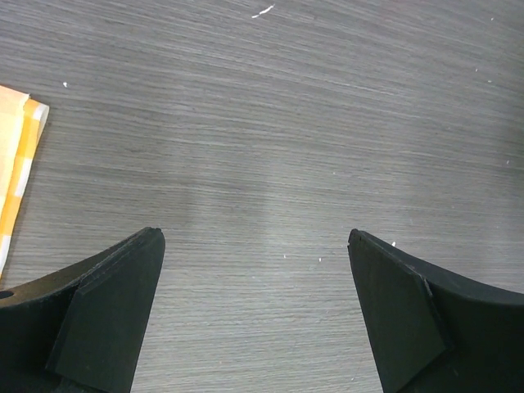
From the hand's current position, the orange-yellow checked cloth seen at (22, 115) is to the left.
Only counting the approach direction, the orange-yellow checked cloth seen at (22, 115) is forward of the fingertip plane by 9.1 cm.
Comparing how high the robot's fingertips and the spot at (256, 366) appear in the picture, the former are higher.
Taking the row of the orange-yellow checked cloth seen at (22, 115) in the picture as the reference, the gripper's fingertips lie below it.
